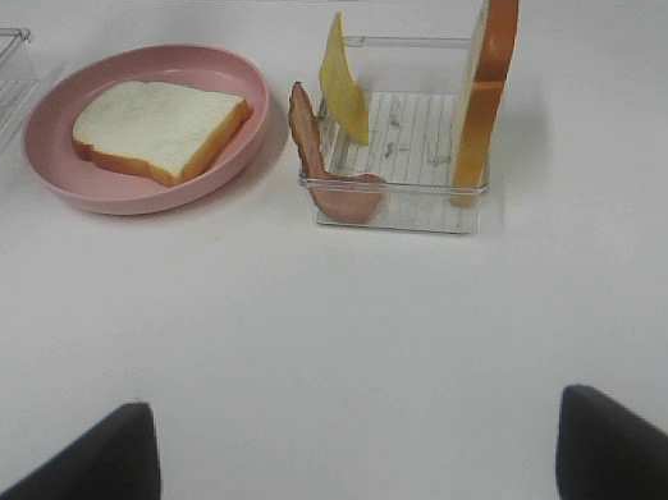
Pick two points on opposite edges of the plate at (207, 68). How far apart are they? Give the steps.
Physical span ≈ 20.1 cm
Edge pixels: (25, 160), (269, 100)
Span in the image = √((269 − 25)² + (160 − 100)²) = 251 px
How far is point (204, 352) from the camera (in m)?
0.421
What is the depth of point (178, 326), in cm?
43.5
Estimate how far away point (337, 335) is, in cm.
42.3
